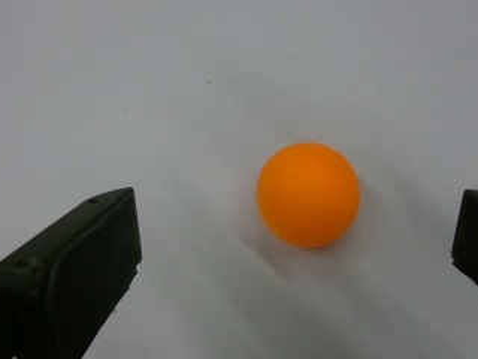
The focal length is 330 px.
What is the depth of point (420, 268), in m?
0.133
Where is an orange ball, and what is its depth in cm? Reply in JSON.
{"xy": [306, 190], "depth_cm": 10.8}
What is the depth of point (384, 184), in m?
0.147
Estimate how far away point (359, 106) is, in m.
0.163
